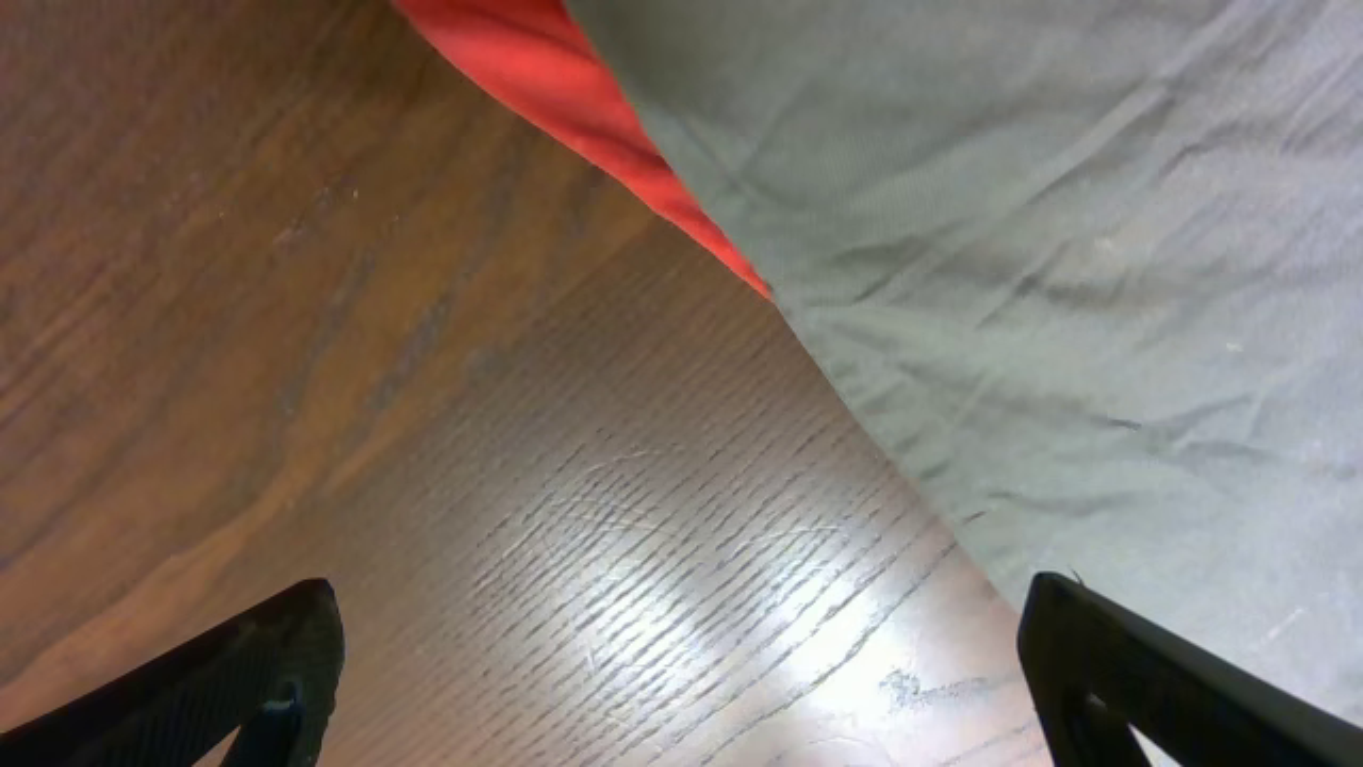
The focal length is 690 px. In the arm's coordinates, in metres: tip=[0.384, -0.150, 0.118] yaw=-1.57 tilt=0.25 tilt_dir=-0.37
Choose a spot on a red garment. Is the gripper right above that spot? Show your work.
Red garment: at (514, 41)
Going straight down, the gripper lands at: (640, 414)
Error right in the picture ~ -0.033 m
Error up in the picture ~ 0.106 m
Picture right, in the arm's axes = (cos(yaw), sin(yaw)) = (cos(-1.57), sin(-1.57)) = (0.001, -1.000)
Picture up, in the arm's axes = (-sin(yaw), cos(yaw)) = (1.000, 0.001)
Move = error right * picture right + error up * picture up = -0.033 * (0.001, -1.000) + 0.106 * (1.000, 0.001) = (0.106, 0.033) m
Target = tip + move = (0.384, -0.150) + (0.106, 0.033) = (0.490, -0.117) m
Length of the move = sqrt(0.106**2 + 0.033**2) = 0.111 m
Lined up (within 0.02 m)? 0.111 >= 0.02, so no
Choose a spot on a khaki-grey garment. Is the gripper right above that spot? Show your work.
Khaki-grey garment: at (1029, 188)
Going straight down, the gripper lands at: (640, 414)
Error right in the picture ~ 0.109 m
Error up in the picture ~ 0.069 m
Picture right, in the arm's axes = (cos(yaw), sin(yaw)) = (cos(-1.57), sin(-1.57)) = (0.001, -1.000)
Picture up, in the arm's axes = (-sin(yaw), cos(yaw)) = (1.000, 0.001)
Move = error right * picture right + error up * picture up = 0.109 * (0.001, -1.000) + 0.069 * (1.000, 0.001) = (0.069, -0.109) m
Target = tip + move = (0.384, -0.150) + (0.069, -0.109) = (0.453, -0.259) m
Length of the move = sqrt(0.069**2 + (-0.109)**2) = 0.129 m
Lined up (within 0.02 m)? 0.129 >= 0.02, so no
